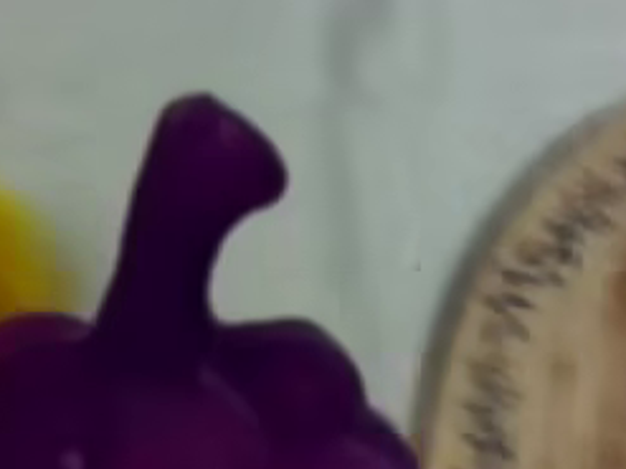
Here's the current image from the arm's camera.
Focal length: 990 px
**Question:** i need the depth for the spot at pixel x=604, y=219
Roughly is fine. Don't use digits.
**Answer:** Forty centimetres

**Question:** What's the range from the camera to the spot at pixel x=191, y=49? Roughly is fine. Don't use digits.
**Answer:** Forty centimetres

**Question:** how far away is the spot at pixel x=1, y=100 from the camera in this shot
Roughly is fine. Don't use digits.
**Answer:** Thirty-eight centimetres

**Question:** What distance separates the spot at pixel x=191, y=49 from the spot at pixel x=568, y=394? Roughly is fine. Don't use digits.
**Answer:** Twenty-one centimetres

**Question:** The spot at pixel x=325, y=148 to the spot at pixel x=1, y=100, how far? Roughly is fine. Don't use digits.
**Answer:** Thirteen centimetres

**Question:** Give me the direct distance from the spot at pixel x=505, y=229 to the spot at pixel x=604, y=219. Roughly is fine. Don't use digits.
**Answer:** Five centimetres

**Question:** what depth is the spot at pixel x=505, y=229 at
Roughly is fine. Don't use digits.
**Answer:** Thirty-nine centimetres

